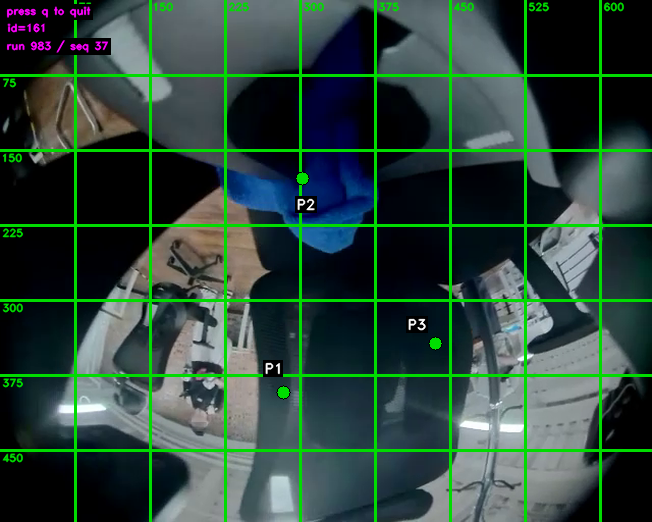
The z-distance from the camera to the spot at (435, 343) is 22.4cm.
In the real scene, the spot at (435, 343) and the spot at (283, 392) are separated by 26.2cm, point to point.
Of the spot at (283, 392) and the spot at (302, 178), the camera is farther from the spot at (283, 392).
